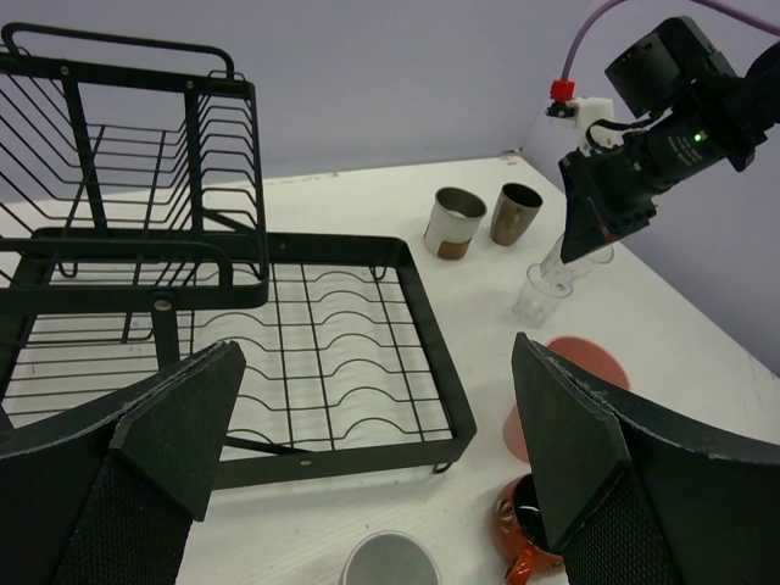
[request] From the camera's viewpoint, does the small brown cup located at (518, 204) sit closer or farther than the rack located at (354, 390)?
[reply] farther
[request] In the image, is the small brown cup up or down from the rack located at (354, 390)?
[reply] up
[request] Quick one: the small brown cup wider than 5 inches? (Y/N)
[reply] N
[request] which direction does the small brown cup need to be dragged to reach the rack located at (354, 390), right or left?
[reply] left
